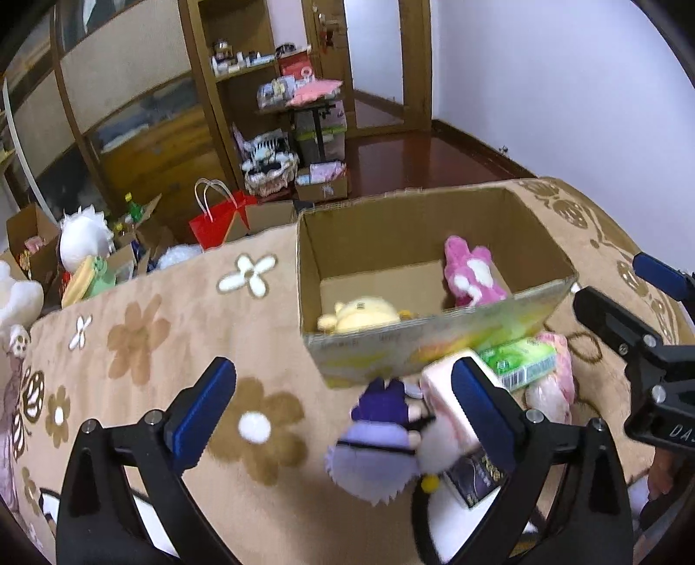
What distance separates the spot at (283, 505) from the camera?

about 17.9 cm

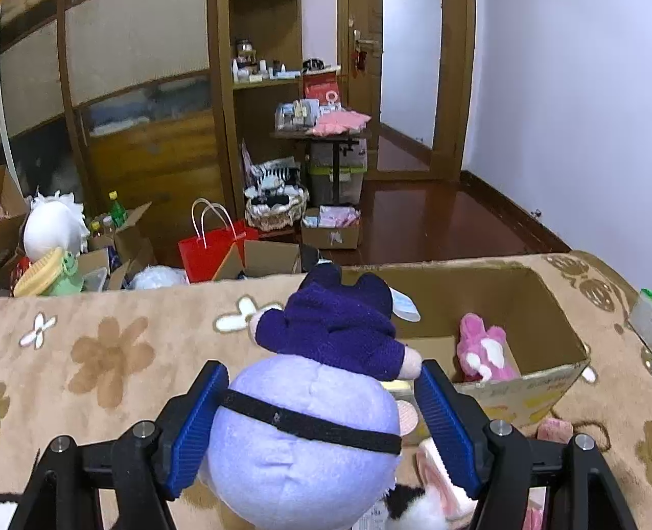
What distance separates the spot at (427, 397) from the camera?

about 9.3 cm

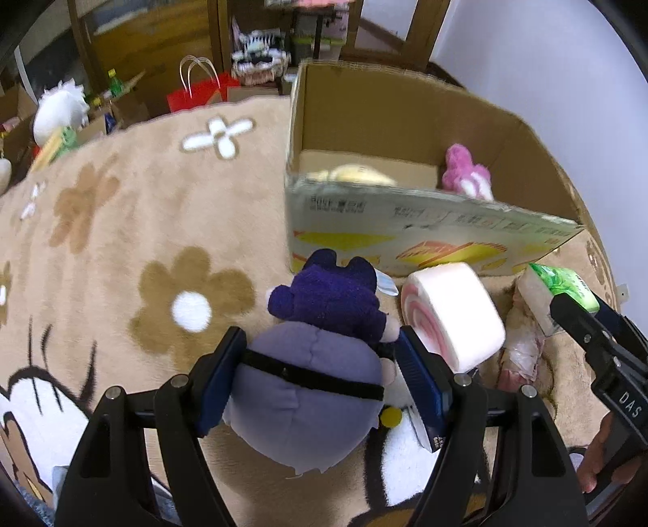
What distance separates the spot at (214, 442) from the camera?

about 14.0 cm

